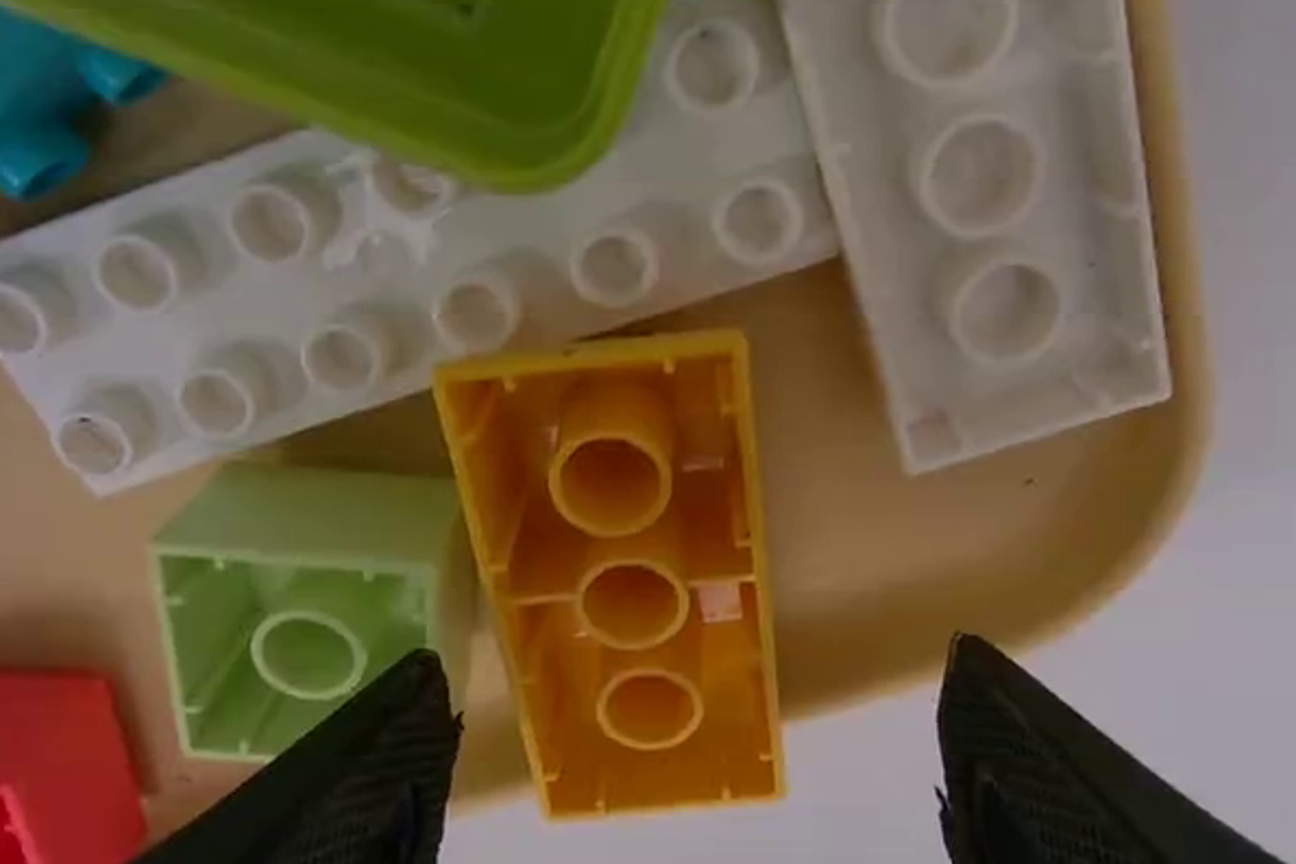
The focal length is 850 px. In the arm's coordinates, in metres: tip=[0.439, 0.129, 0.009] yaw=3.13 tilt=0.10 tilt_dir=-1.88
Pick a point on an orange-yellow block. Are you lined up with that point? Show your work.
Orange-yellow block: pixel (608, 468)
Spot straight below the gripper: (693, 637)
Offset right in the image ≈ -0.010 m
Offset up in the image ≈ 0.023 m
Image right, in the arm's axes = (cos(yaw), sin(yaw)) = (cos(3.13), sin(3.13)) = (-1.000, 0.012)
Image up, in the arm's axes = (-sin(yaw), cos(yaw)) = (-0.012, -1.000)
Move = offset right * image right + offset up * image up = -0.010 * (-1.000, 0.012) + 0.023 * (-0.012, -1.000) = (0.010, -0.023) m
Target = tip + move = (0.439, 0.129) + (0.010, -0.023) = (0.449, 0.106) m
Length of the move = sqrt(0.010^2 + (-0.023)^2) = 0.025 m
Lined up (within 0.02 m)? 0.025 >= 0.02, so no
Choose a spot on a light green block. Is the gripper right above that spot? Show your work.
Light green block: pixel (303, 579)
Spot straight below the gripper: (693, 637)
Offset right in the image ≈ -0.046 m
Offset up in the image ≈ 0.009 m
Image right, in the arm's axes = (cos(yaw), sin(yaw)) = (cos(3.13), sin(3.13)) = (-1.000, 0.012)
Image up, in the arm's axes = (-sin(yaw), cos(yaw)) = (-0.012, -1.000)
Move = offset right * image right + offset up * image up = -0.046 * (-1.000, 0.012) + 0.009 * (-0.012, -1.000) = (0.046, -0.010) m
Target = tip + move = (0.439, 0.129) + (0.046, -0.010) = (0.485, 0.119) m
Length of the move = sqrt(0.046^2 + (-0.010)^2) = 0.047 m
Lined up (within 0.02 m)? 0.047 >= 0.02, so no
